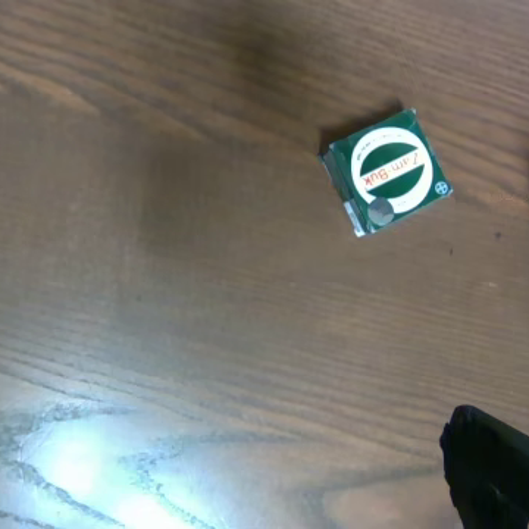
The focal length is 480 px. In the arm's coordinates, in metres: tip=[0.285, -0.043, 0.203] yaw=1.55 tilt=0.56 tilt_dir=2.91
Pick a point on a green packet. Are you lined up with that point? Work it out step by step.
Green packet: at (385, 171)
Where the gripper would land: (165, 348)
Error right in the image ≈ 0.138 m
Error up in the image ≈ 0.115 m
Image right, in the arm's axes = (cos(yaw), sin(yaw)) = (cos(1.55), sin(1.55)) = (0.021, 1.000)
Image up, in the arm's axes = (-sin(yaw), cos(yaw)) = (-1.000, 0.021)
Move = error right * image right + error up * image up = 0.138 * (0.021, 1.000) + 0.115 * (-1.000, 0.021) = (-0.112, 0.140) m
New position = tip + move = (0.285, -0.043) + (-0.112, 0.140) = (0.173, 0.097) m
Distance to move = sqrt((-0.112)^2 + 0.140^2) = 0.179 m
Lined up (within 0.02 m)? 0.179 >= 0.02, so no
